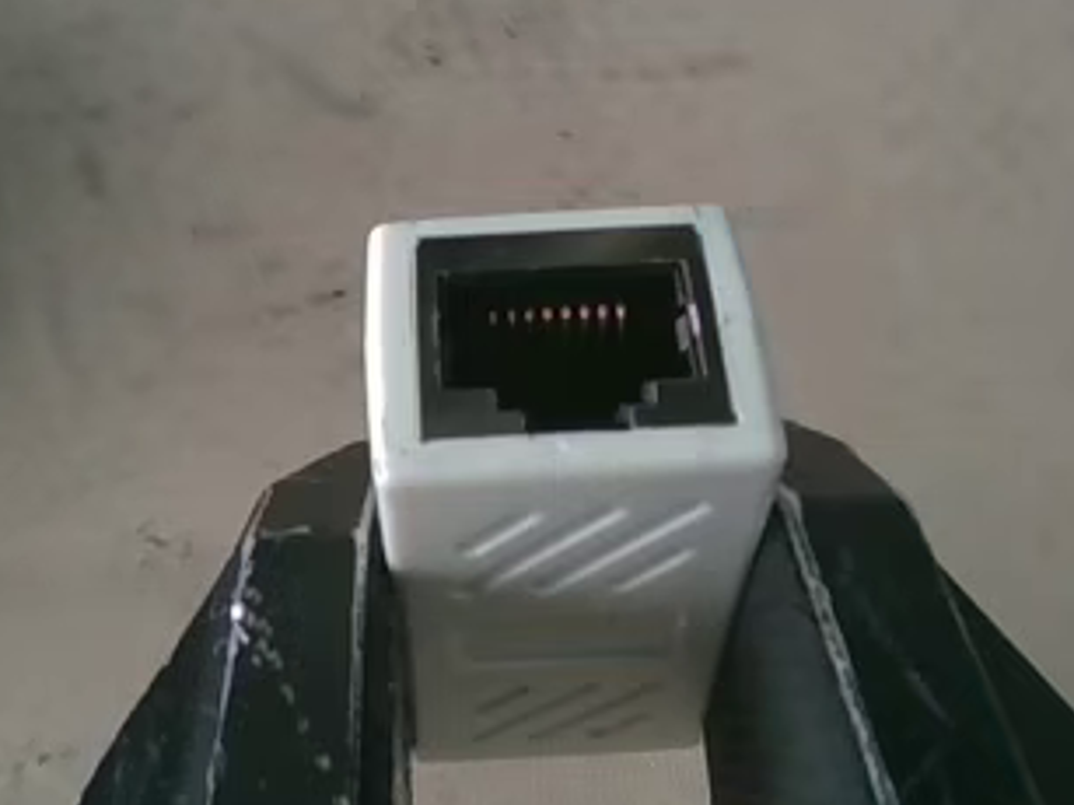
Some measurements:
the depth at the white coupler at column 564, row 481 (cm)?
Looks like 7 cm.
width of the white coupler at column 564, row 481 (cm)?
2 cm, roughly.
